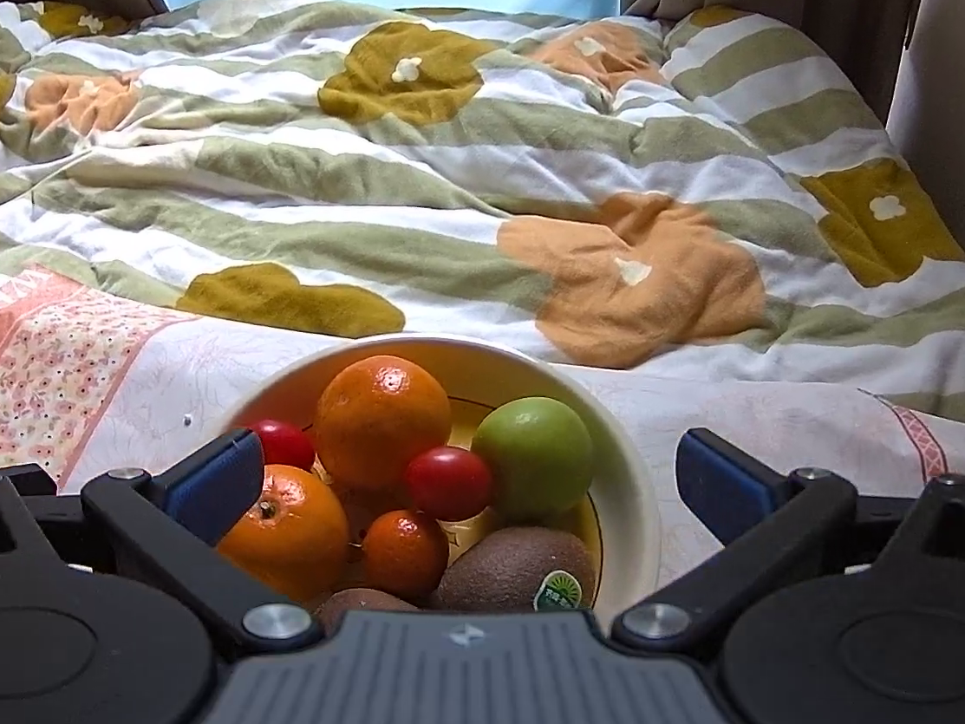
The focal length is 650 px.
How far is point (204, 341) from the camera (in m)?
0.365
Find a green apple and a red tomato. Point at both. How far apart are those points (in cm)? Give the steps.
Green apple: pixel (534, 446), depth ~ 24.6 cm
Red tomato: pixel (447, 481), depth ~ 23.4 cm
Offset in the image plane ~ 3.5 cm
Depth offset = 24.6 - 23.4 = 1.2 cm
Total distance = sqrt(offset in the image plane**2 + depth offset**2) = sqrt(3.5**2 + 1.2**2) = 3.7 cm
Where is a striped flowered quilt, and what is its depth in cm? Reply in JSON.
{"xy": [688, 199], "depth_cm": 71.7}
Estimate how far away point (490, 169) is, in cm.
76.5
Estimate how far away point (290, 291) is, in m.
0.642
